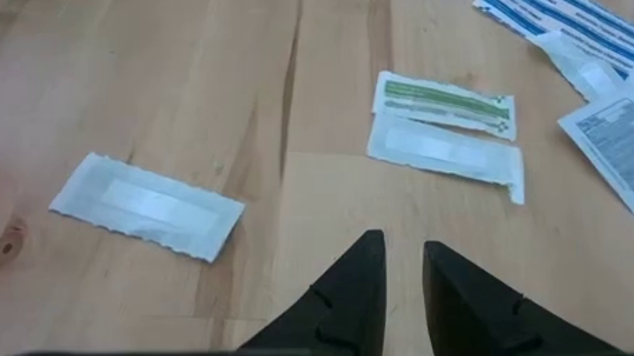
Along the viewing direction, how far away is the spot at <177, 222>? It's about 156 millimetres away.
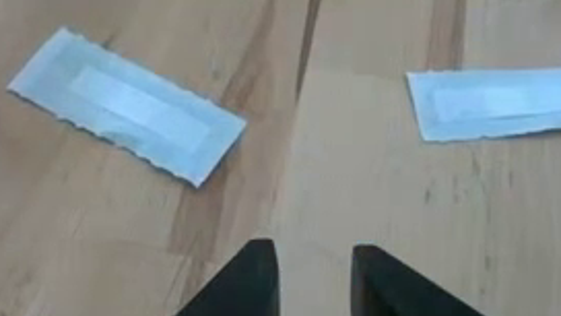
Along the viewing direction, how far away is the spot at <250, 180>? It's about 167 millimetres away.
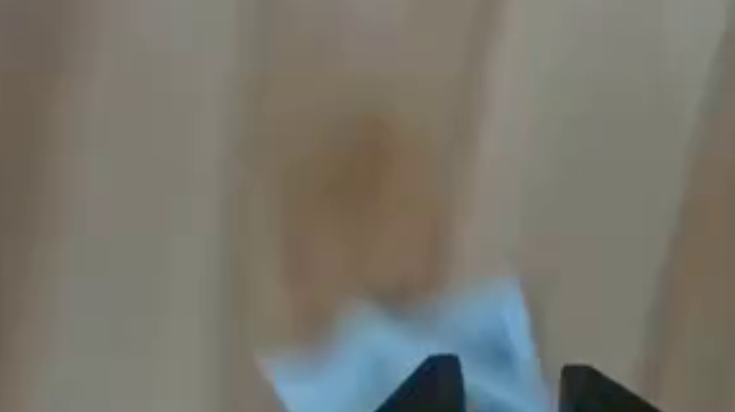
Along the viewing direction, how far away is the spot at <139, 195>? It's about 137 millimetres away.
